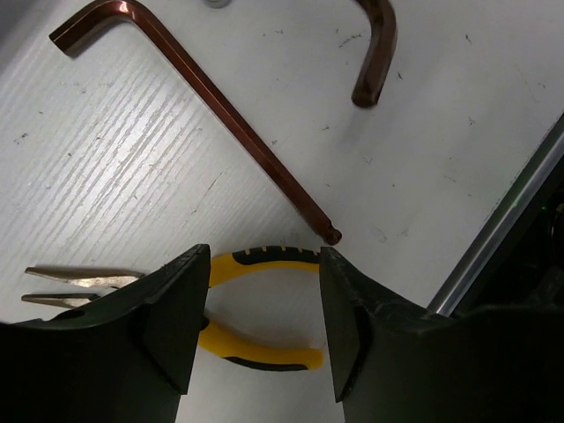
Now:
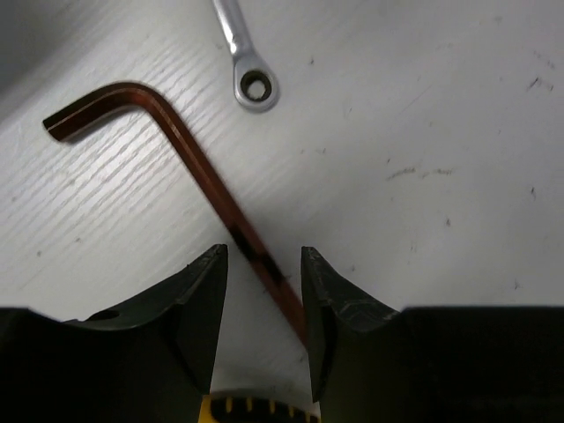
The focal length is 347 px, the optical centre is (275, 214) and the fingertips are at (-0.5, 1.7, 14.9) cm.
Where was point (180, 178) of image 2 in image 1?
[168, 74]
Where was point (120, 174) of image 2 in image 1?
[120, 78]
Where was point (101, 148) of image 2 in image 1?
[101, 58]
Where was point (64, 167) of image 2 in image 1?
[75, 77]
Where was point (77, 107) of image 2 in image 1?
[75, 20]
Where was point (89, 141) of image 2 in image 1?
[90, 52]
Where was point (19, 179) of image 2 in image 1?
[41, 91]
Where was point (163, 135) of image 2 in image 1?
[148, 40]
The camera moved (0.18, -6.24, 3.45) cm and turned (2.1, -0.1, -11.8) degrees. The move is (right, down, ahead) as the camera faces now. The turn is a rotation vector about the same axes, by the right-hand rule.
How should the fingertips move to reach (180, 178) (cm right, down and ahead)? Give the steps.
Match in image 1: (168, 74)
Lens distortion: small
Without the rotation = (168, 74) rotated by (-2.1, 0.1, 11.8) degrees = (199, 70)
Parallax in y = 70 - 178 = -108 px
Pixels from centre = 70 - 214 = -144 px
Depth = (focal length · move down - pixels from centre · move ahead) / parallax = (347 · (-6.24) - (-144) · 3.45) / (-108) = (-2165.28 - (-496.8)) / (-108) = -1668.48 / (-108) = 15.4 cm
Right of the camera = (x - centre x) · depth / focal length = (180 - 275) · 15.4 / 347 = -4.2 cm
Down from the camera = (y - centre y) · depth / focal length = (178 - 214) · 15.4 / 347 = -1.6 cm
Offset = (right, down, depth) - fingertips = (-4.2, -1.6, 15.4) - (-0.5, 1.7, 14.9) = (-3.7, -3.3, 0.5) cm
If I closed now, would that point be between the fingertips? no
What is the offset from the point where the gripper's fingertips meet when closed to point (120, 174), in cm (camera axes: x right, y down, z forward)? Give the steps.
Match in image 1: (120, 78)
Lens distortion: small
Without the rotation = (120, 78) rotated by (-2.1, 0.1, 11.8) degrees = (152, 64)
Parallax in y = 64 - 174 = -110 px
Pixels from centre = 64 - 214 = -150 px
Depth = (focal length · move down - pixels from centre · move ahead) / parallax = (347 · (-6.24) - (-150) · 3.45) / (-110) = (-2165.28 - (-517.5)) / (-110) = -1647.78 / (-110) = 15.0 cm
Right of the camera = (x - centre x) · depth / focal length = (120 - 275) · 15.0 / 347 = -6.7 cm
Down from the camera = (y - centre y) · depth / focal length = (174 - 214) · 15.0 / 347 = -1.7 cm
Offset = (right, down, depth) - fingertips = (-6.7, -1.7, 15.0) - (-0.5, 1.7, 14.9) = (-6.2, -3.4, 0.1) cm
If I closed now, would that point be between the fingertips? no
